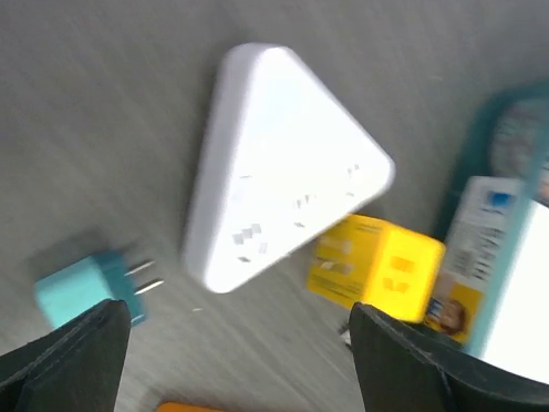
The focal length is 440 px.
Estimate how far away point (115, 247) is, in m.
0.25
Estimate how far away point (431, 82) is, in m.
0.34
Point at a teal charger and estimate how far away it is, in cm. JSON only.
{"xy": [96, 278], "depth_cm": 22.1}
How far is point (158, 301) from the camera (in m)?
0.27
